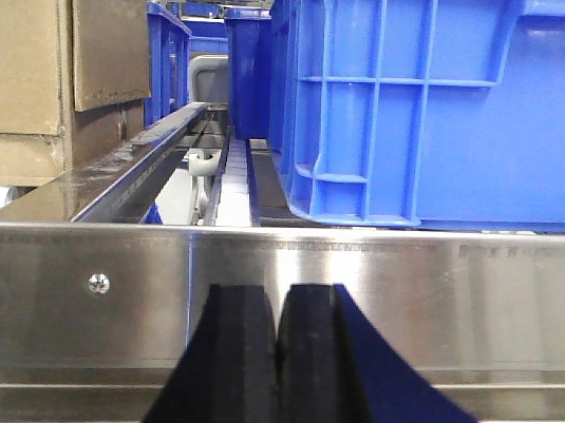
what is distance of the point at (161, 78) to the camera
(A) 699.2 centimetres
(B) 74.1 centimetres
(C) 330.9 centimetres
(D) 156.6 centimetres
(B)

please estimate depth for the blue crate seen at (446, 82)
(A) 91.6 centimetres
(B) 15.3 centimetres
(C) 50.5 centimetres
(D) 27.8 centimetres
(D)

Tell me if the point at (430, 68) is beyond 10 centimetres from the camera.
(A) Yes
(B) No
(A)

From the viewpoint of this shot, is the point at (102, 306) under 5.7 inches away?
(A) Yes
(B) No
(B)

